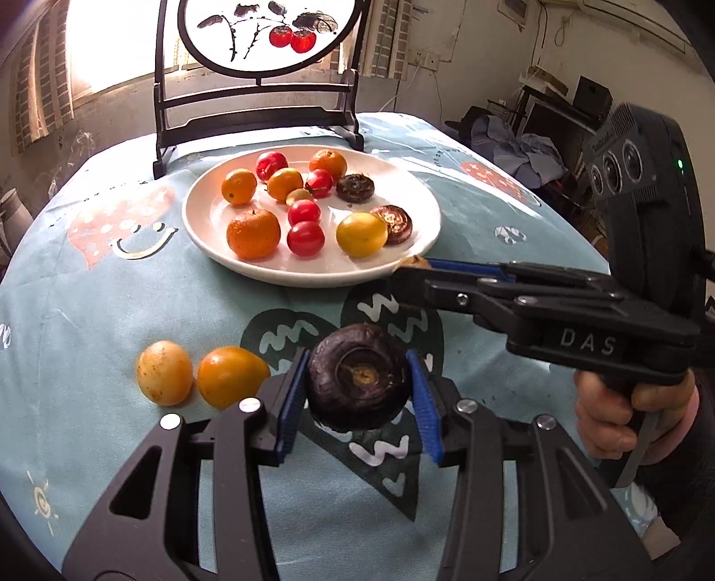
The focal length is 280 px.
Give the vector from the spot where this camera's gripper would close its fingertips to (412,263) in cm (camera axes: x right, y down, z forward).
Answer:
(3.1, -4.6, 2.0)

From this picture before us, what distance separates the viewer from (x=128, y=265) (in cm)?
18.7

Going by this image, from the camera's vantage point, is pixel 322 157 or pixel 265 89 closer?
pixel 322 157

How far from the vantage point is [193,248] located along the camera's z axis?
21.7 cm

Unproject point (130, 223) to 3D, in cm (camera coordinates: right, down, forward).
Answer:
(-25.3, -6.6, 22.2)

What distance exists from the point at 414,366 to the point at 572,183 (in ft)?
3.95

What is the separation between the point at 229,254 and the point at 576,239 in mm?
514

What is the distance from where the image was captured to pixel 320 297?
202 millimetres

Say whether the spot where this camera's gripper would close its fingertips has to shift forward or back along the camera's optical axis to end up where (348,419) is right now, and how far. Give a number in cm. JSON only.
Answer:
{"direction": "back", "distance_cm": 3.6}

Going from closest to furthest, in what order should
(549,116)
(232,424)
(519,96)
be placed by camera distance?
1. (232,424)
2. (549,116)
3. (519,96)

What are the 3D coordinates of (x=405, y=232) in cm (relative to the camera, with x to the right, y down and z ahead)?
(4.3, -4.5, 24.1)

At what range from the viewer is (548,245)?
31.2 cm

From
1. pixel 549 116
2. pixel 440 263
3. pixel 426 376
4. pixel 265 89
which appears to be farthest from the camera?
pixel 549 116

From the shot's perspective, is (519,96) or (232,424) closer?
(232,424)

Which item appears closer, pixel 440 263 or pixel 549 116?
pixel 440 263

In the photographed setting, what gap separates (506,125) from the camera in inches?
39.88

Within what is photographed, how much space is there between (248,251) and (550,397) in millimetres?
266

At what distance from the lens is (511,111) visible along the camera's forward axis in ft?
3.72

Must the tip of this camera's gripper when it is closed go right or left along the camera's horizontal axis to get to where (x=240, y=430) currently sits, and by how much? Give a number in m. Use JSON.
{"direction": "left", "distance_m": 0.033}

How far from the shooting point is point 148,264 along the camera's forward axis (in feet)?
0.64

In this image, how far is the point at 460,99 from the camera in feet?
3.69

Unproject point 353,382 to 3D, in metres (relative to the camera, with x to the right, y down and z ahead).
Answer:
(-0.002, 0.038, 0.100)

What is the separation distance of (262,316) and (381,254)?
0.11 m

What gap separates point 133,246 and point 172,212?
2.55 inches

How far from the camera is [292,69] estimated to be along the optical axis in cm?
34.3

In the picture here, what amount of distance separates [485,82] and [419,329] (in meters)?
1.55

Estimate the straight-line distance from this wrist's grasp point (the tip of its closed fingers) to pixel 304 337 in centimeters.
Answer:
6.1
